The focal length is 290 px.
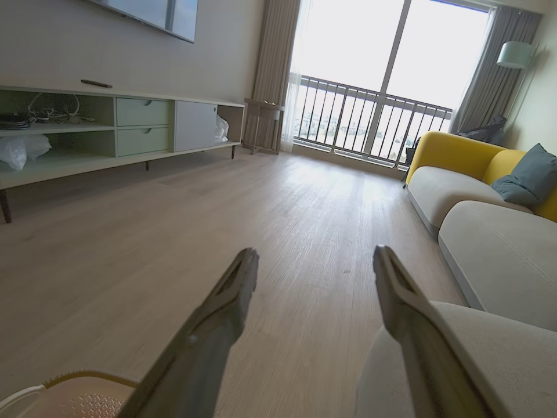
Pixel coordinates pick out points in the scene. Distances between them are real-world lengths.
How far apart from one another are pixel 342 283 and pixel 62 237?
103.9 centimetres

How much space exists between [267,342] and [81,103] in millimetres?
1362

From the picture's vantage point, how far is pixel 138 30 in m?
1.792

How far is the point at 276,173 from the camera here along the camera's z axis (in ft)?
8.291

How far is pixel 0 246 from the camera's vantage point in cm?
101.8

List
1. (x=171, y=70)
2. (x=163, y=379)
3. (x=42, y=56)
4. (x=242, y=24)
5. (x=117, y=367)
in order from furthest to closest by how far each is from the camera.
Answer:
1. (x=242, y=24)
2. (x=171, y=70)
3. (x=42, y=56)
4. (x=117, y=367)
5. (x=163, y=379)

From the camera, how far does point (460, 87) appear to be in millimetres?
3050

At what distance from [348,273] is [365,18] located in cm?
325.6

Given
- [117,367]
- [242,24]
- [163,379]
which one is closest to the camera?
[163,379]

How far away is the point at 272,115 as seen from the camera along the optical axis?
3119 mm

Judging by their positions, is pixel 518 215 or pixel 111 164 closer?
pixel 518 215

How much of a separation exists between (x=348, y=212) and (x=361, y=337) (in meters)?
1.101

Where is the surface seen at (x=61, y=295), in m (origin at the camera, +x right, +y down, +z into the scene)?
(-0.598, 0.240, 0.860)

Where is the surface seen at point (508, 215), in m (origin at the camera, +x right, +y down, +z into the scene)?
(1.015, 0.028, 1.154)

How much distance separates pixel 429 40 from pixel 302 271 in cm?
331.1

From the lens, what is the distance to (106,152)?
4.834ft

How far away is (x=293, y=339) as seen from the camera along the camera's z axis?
81.1 cm

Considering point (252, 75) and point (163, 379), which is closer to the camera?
point (163, 379)

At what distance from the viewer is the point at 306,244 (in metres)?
1.366

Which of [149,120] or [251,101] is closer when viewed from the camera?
[149,120]

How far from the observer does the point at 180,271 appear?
1.036 meters

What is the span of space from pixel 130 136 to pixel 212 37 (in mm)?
1449

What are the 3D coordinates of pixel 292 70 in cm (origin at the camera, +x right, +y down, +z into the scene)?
(16.0, -155.2, 322.8)
